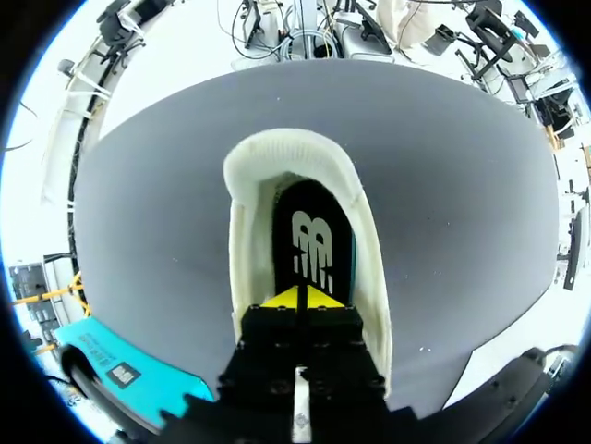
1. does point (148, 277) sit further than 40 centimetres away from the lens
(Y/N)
N
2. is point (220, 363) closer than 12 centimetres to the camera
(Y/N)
N
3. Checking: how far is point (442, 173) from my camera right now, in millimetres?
160 millimetres
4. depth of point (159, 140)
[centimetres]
18.8 centimetres
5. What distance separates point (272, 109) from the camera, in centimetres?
17.6 centimetres
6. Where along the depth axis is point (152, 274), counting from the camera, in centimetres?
18.6 centimetres
